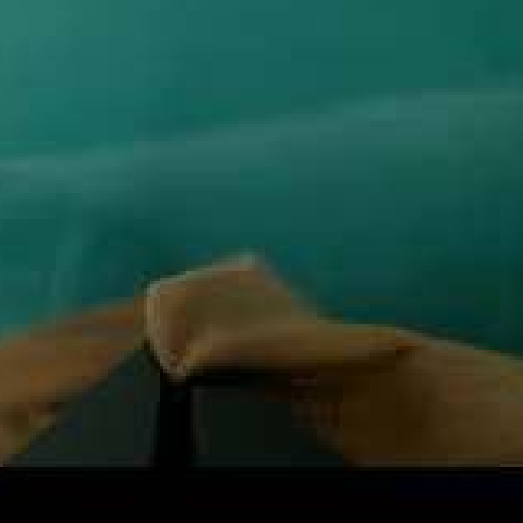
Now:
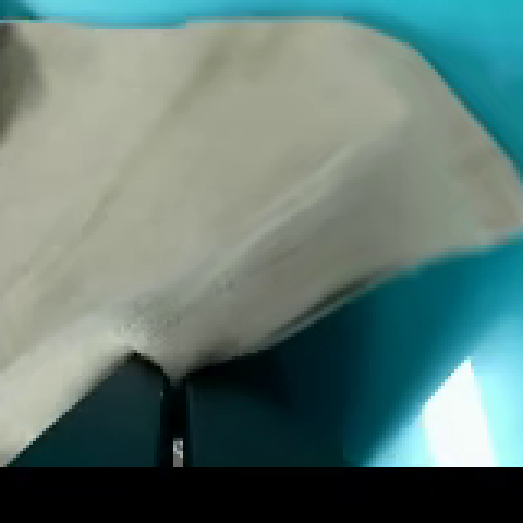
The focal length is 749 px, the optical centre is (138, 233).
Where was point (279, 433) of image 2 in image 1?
on the gripper
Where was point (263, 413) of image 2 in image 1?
on the gripper
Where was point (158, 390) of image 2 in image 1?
on the gripper
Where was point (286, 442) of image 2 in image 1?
on the gripper
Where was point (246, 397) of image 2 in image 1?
on the gripper
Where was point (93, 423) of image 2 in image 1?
on the gripper
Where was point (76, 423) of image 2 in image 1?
on the gripper
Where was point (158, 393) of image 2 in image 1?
on the gripper
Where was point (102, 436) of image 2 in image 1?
on the gripper
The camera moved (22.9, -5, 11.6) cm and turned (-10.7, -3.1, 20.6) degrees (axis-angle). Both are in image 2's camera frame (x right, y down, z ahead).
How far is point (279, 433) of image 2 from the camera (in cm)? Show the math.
In image 1: it moves with the camera, so can't triangulate
Estimated depth ~ 11.5 cm
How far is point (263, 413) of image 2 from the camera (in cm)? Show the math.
In image 1: it moves with the camera, so can't triangulate
Estimated depth ~ 12.3 cm
